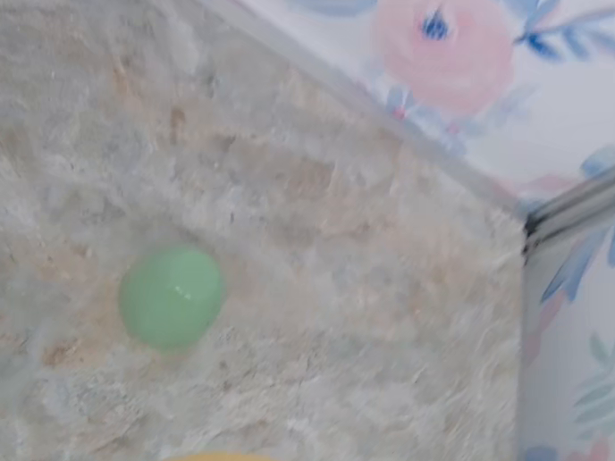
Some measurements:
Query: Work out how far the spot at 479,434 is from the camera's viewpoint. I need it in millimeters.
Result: 498 mm.
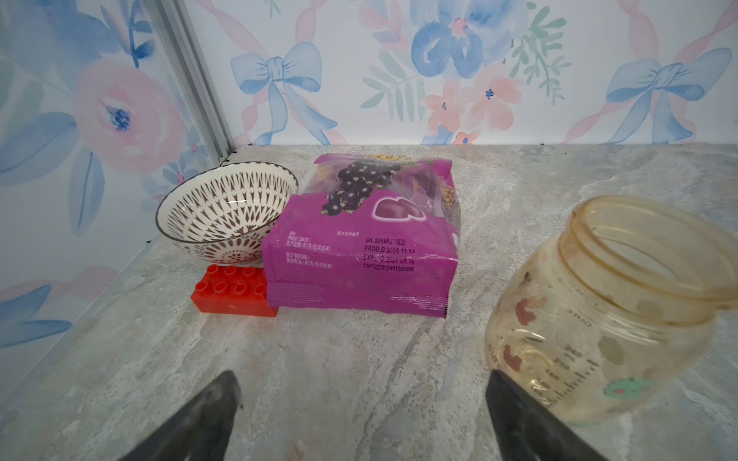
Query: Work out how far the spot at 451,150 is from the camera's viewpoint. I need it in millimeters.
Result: 394 mm.
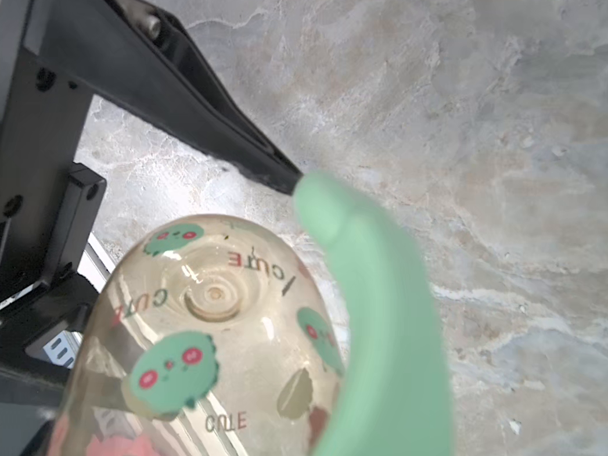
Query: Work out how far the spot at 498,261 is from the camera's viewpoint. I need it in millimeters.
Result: 286 mm.
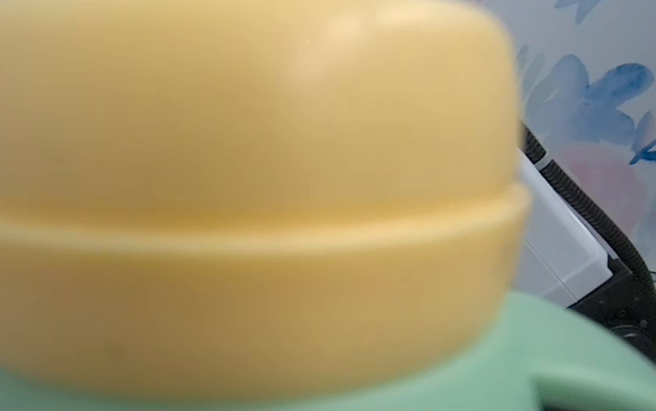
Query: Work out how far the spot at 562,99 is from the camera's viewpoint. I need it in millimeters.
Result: 628 mm.
